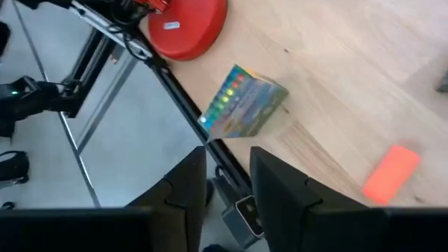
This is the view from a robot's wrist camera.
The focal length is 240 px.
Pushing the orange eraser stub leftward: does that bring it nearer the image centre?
yes

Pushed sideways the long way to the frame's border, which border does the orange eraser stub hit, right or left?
left

